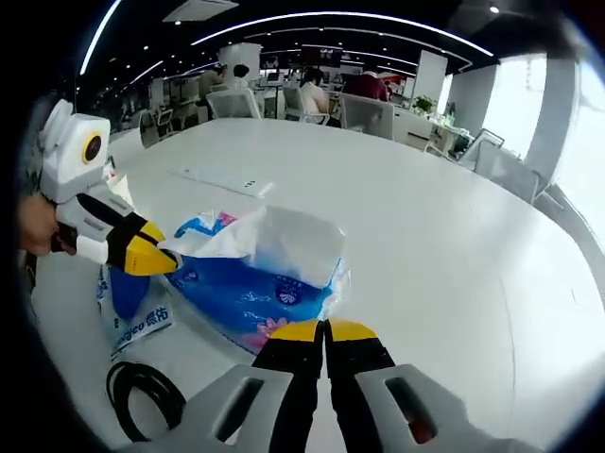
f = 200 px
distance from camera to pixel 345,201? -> 35.8 cm
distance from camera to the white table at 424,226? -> 32.9 cm
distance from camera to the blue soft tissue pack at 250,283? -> 13.7 cm
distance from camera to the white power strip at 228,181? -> 37.9 cm
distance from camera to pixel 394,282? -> 23.6 cm
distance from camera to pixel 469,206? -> 42.5 cm
